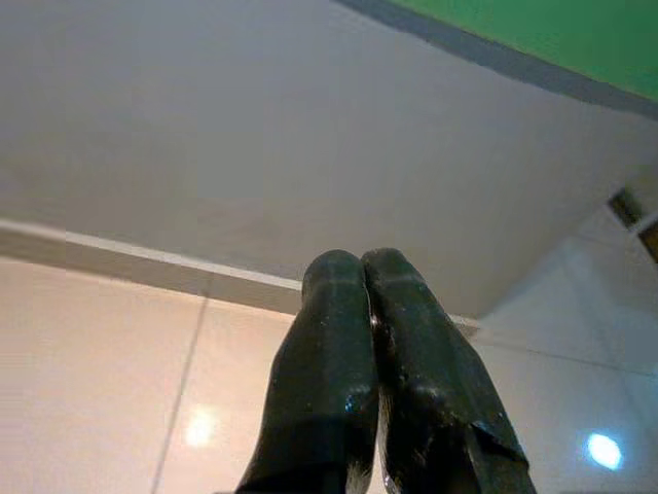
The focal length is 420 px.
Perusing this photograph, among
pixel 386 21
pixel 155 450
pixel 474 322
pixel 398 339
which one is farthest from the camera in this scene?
pixel 474 322

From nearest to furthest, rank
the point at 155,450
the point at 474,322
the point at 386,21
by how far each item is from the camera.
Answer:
the point at 386,21 → the point at 155,450 → the point at 474,322

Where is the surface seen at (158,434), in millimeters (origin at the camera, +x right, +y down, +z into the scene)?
(-283, 319, 688)

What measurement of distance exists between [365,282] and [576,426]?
100.5cm

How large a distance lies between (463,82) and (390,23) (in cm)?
11.6

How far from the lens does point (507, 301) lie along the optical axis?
103.0 centimetres

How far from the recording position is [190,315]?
31.86 inches

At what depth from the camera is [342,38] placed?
0.467 metres

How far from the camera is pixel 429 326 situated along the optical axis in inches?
2.63

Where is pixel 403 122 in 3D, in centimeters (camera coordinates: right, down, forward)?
(9.8, -15.7, 54.8)

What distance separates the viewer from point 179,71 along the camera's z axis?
20.17 inches

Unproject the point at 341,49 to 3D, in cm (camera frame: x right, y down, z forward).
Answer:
(1.4, -22.1, 47.7)

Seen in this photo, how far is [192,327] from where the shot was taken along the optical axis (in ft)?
2.617

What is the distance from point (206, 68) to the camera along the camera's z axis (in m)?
0.507

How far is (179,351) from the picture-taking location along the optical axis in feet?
2.520

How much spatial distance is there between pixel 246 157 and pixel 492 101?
0.343 m

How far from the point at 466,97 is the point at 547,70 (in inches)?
3.65

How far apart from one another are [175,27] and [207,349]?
54.5 centimetres

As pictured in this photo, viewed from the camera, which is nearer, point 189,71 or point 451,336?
point 451,336

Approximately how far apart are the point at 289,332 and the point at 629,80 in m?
0.594

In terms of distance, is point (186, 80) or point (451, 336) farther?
point (186, 80)

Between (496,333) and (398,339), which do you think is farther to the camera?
(496,333)

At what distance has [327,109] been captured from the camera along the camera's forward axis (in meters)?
0.540
